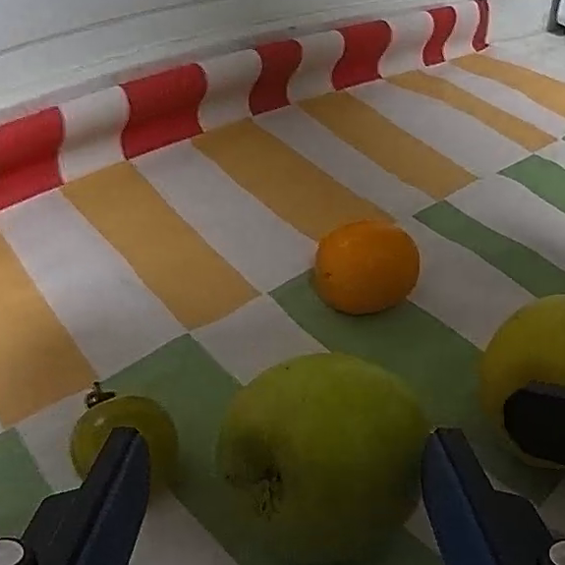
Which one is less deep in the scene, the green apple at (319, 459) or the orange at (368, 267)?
green apple

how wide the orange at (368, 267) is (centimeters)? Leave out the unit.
3.8

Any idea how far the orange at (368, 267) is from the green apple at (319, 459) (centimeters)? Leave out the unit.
9.1

